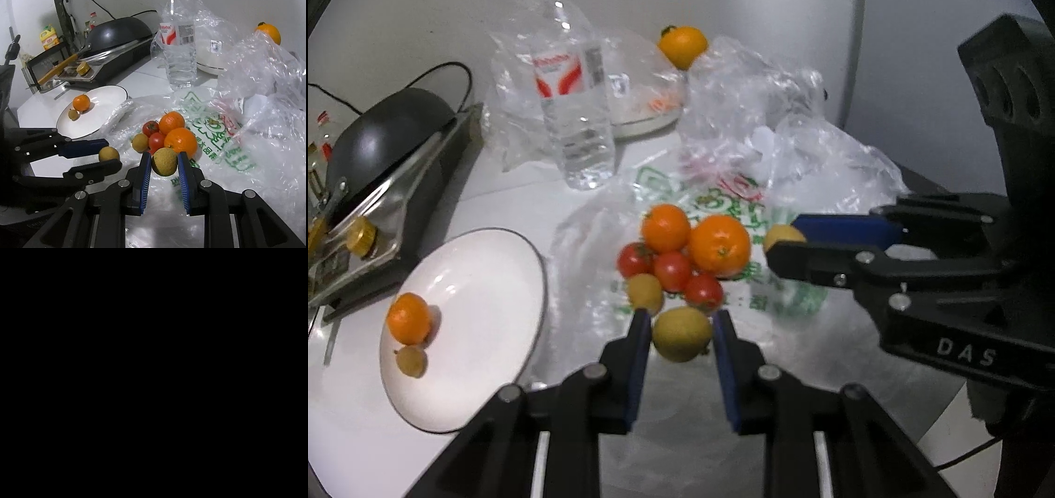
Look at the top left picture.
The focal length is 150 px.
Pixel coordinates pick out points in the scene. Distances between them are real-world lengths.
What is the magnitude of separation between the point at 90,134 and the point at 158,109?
123mm

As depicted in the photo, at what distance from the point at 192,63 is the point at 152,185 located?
9.54 inches

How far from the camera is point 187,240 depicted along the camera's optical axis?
0.380 ft

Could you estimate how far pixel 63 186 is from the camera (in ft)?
0.297

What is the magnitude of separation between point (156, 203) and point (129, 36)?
513mm

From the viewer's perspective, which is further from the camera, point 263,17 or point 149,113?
point 263,17

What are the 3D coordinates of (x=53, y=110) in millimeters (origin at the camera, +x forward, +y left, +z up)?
(409, 340, 39)

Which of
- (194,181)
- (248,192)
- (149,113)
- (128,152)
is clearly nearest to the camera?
(248,192)

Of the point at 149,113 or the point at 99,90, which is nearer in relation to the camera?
the point at 149,113

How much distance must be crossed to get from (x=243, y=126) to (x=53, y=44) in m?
1.270

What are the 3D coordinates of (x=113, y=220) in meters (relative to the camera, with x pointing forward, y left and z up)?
(0.053, 0.018, -0.043)

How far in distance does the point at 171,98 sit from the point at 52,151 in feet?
0.651

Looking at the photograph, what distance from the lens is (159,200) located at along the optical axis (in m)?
0.161

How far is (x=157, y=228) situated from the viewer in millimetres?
134

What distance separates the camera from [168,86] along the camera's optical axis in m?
0.348

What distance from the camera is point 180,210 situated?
5.71 inches

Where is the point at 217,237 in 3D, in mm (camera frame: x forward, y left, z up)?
(40, -24, -45)

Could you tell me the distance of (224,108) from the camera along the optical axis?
189 mm

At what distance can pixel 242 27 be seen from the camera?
375mm

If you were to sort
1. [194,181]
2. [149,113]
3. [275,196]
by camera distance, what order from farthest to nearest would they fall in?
1. [149,113]
2. [275,196]
3. [194,181]

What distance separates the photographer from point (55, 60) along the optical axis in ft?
3.297

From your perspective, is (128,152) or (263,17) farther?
(263,17)

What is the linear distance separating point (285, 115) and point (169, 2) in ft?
0.910
